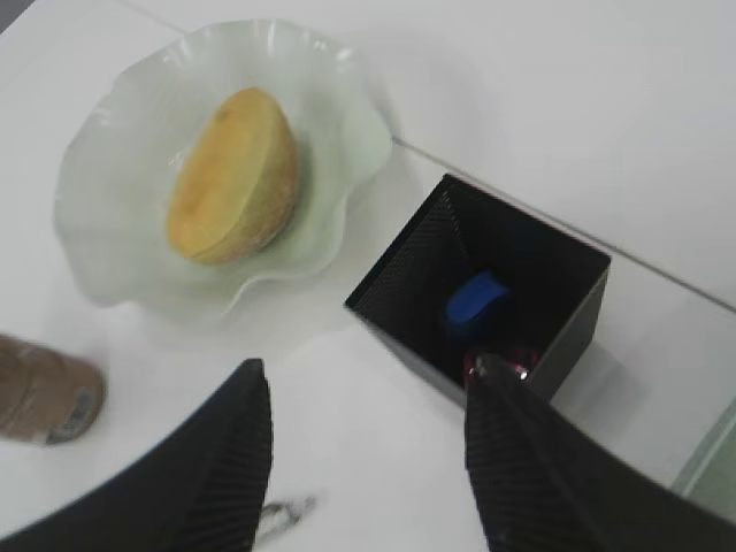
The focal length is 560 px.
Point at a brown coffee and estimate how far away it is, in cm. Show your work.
Location: (45, 396)
Opposite edges: (53, 350), (53, 444)
Span in pixels = 444 − 350 = 94 px
Actual span ≈ 5.6 cm
Distance = focal length × actual span / span in pixels = 560 × 5.6 / 94 = 33.4 cm
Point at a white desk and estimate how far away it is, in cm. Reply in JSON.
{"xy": [597, 125], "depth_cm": 34.5}
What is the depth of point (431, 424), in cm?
29.6
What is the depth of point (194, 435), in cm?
8.6
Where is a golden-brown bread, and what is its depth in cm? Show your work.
Location: (236, 177)
Opposite edges: (194, 263), (283, 114)
Span in pixels = √((283 − 194)² + (263 − 114)²) = 174 px
Actual span ≈ 10.9 cm
Distance = focal length × actual span / span in pixels = 560 × 10.9 / 174 = 35.1 cm
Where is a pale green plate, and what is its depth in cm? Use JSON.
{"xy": [125, 248], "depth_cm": 36.9}
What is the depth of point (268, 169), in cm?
33.7
